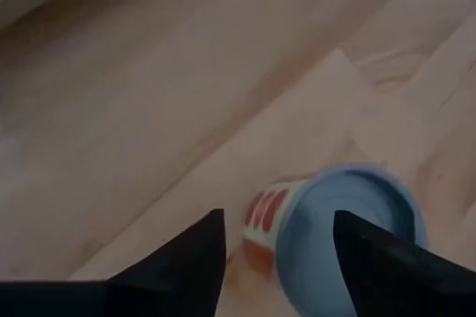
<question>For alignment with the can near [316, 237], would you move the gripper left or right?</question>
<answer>Right</answer>
